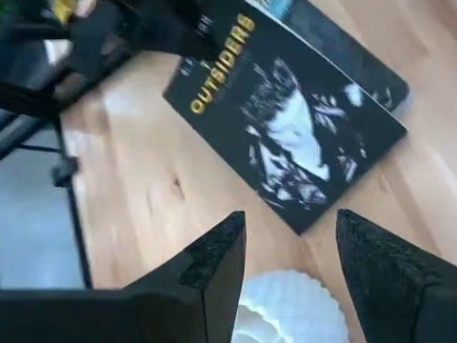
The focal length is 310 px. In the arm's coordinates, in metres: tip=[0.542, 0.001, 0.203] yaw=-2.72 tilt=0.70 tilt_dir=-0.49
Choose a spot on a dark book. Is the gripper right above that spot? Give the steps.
Dark book: at (294, 125)
Where the gripper would land: (379, 224)
Gap right in the image ≈ -0.066 m
Gap up in the image ≈ 0.092 m
Image right, in the arm's axes = (cos(yaw), sin(yaw)) = (cos(-2.72), sin(-2.72)) = (-0.912, -0.409)
Image up, in the arm's axes = (-sin(yaw), cos(yaw)) = (0.409, -0.912)
Move = gap right × image right + gap up × image up = -0.066 × (-0.912, -0.409) + 0.092 × (0.409, -0.912) = (0.098, -0.057) m
Goal = tip + move = (0.542, 0.001) + (0.098, -0.057) = (0.640, -0.056) m
Distance to move = √(0.098² + (-0.057)²) = 0.113 m
Lined up (within 0.02 m)? 0.113 ≥ 0.02, so no
